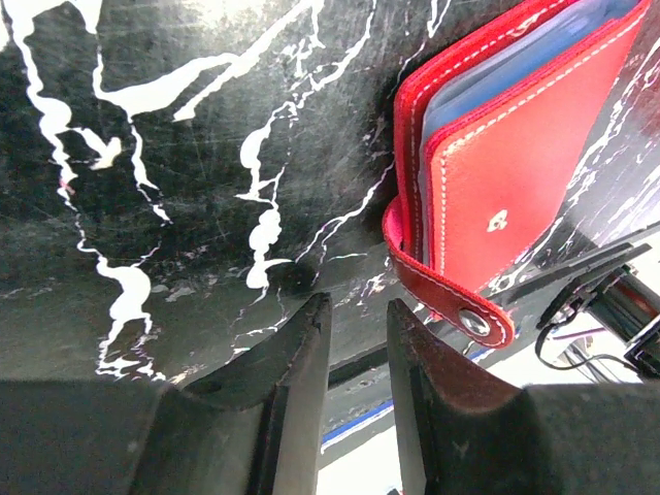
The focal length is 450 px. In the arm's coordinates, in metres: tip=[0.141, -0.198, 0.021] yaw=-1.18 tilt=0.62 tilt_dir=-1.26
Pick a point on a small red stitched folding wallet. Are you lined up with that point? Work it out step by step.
Small red stitched folding wallet: at (489, 143)
Going straight down, the gripper lands at: (340, 284)
Offset right in the picture ≈ 0.030 m
Offset up in the picture ≈ 0.062 m
Picture right, in the arm's axes = (cos(yaw), sin(yaw)) = (cos(-1.18), sin(-1.18)) = (0.381, -0.925)
Picture up, in the arm's axes = (-sin(yaw), cos(yaw)) = (0.925, 0.381)
Move = offset right * picture right + offset up * picture up = 0.030 * (0.381, -0.925) + 0.062 * (0.925, 0.381) = (0.069, -0.004) m
Target = tip + move = (0.141, -0.198) + (0.069, -0.004) = (0.210, -0.202) m
Length of the move = sqrt(0.069^2 + (-0.004)^2) = 0.069 m
Lined up (within 0.02 m)? 0.069 >= 0.02, so no
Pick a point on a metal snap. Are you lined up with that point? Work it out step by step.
Metal snap: at (476, 325)
Going straight down, the gripper lands at: (340, 284)
Offset right in the picture ≈ 0.016 m
Offset up in the picture ≈ 0.020 m (measured in the arm's xy plane; from this camera angle, the point appears below the landing spot)
Picture right, in the arm's axes = (cos(yaw), sin(yaw)) = (cos(-1.18), sin(-1.18)) = (0.381, -0.925)
Picture up, in the arm's axes = (-sin(yaw), cos(yaw)) = (0.925, 0.381)
Move = offset right * picture right + offset up * picture up = 0.016 * (0.381, -0.925) + 0.020 * (0.925, 0.381) = (0.025, -0.007) m
Target = tip + move = (0.141, -0.198) + (0.025, -0.007) = (0.166, -0.205) m
Length of the move = sqrt(0.025^2 + (-0.007)^2) = 0.026 m
Lined up (within 0.02 m)? 0.026 >= 0.02, so no
